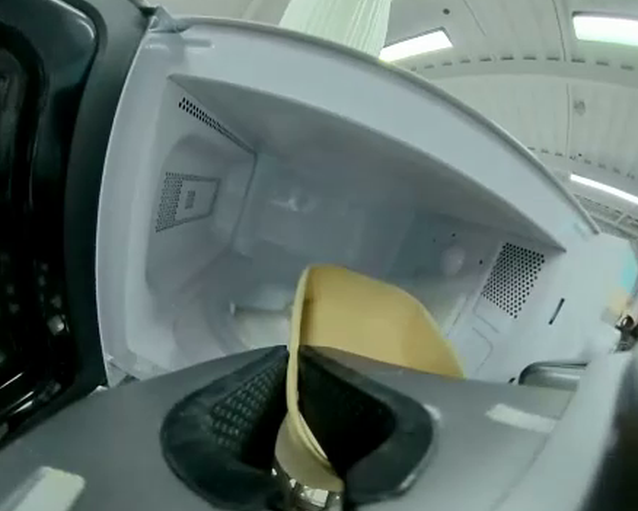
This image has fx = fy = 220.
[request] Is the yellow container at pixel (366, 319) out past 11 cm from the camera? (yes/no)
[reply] yes
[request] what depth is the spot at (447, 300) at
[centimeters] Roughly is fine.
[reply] 23 cm
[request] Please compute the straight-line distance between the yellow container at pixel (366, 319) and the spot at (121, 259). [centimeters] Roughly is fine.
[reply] 19 cm
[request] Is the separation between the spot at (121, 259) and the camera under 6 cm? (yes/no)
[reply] no
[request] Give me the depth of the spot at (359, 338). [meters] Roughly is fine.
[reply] 0.18 m
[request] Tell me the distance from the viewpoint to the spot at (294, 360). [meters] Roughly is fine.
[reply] 0.11 m
